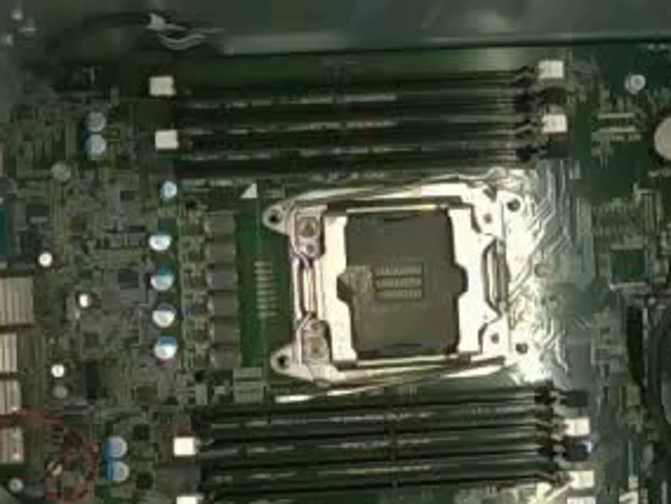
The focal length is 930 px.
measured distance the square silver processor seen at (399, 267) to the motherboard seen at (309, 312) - 39 mm
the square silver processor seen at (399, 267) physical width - 83 mm
